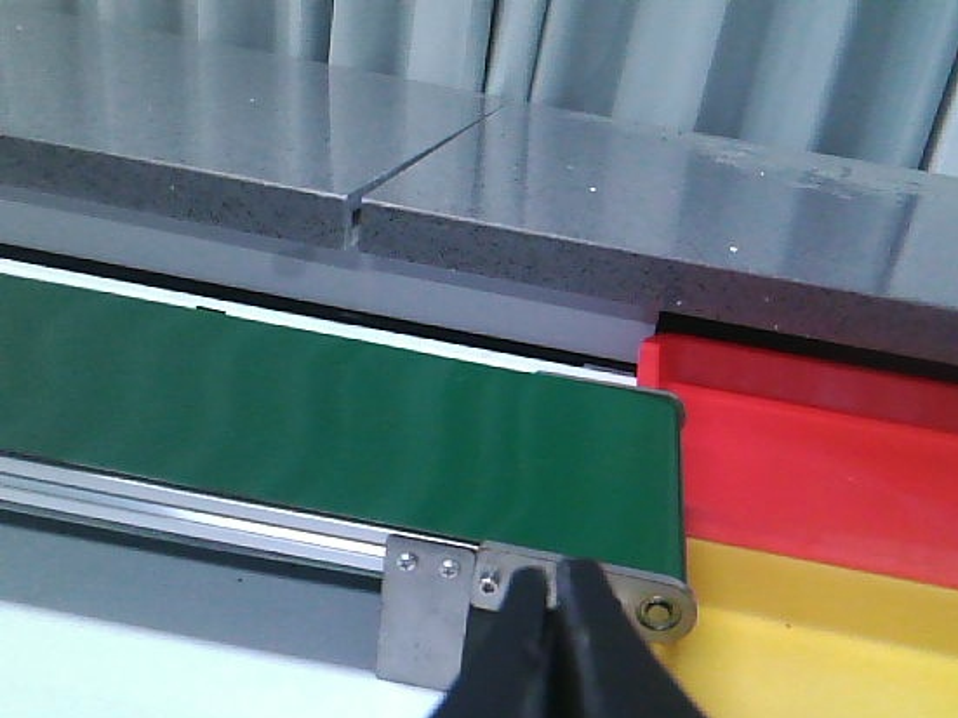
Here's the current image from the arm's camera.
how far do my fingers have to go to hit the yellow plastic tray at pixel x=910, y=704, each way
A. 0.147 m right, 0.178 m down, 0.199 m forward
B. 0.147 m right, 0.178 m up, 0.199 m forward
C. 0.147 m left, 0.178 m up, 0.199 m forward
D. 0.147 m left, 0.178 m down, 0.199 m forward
A. 0.147 m right, 0.178 m down, 0.199 m forward
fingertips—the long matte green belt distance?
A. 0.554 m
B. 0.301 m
B. 0.301 m
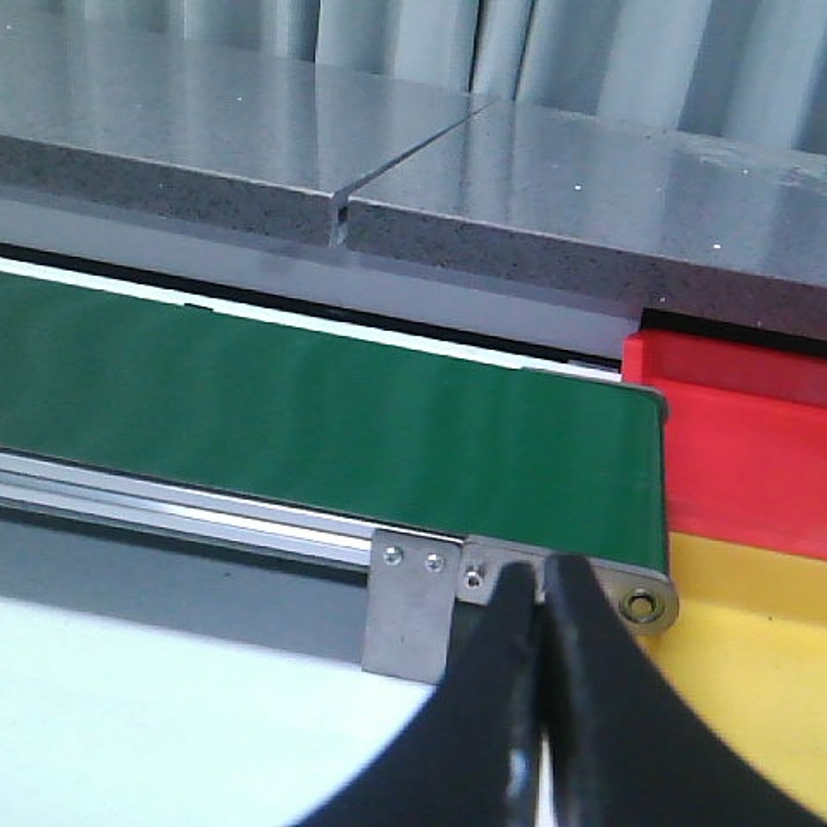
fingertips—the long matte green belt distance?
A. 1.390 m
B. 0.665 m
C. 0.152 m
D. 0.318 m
D. 0.318 m
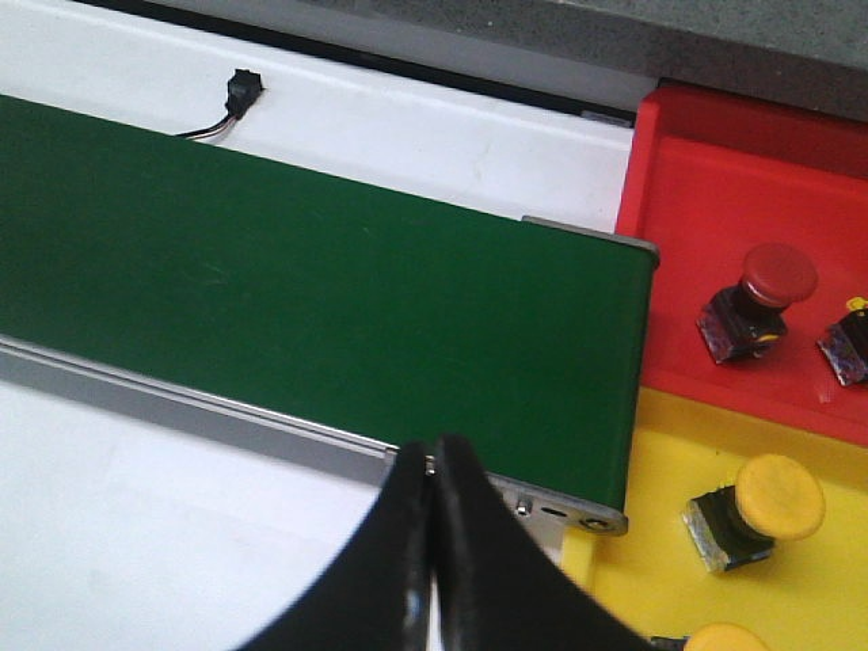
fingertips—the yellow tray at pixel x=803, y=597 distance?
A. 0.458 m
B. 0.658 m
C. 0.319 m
C. 0.319 m
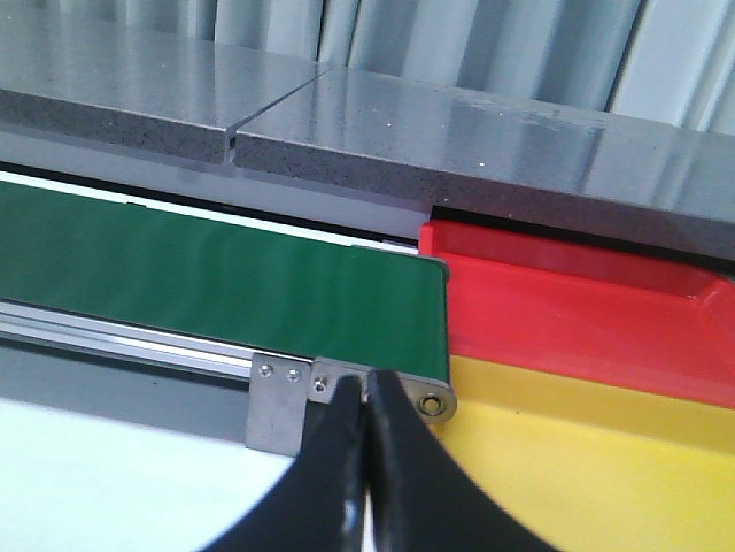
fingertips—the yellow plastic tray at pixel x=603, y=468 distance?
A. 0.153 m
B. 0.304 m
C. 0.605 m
B. 0.304 m
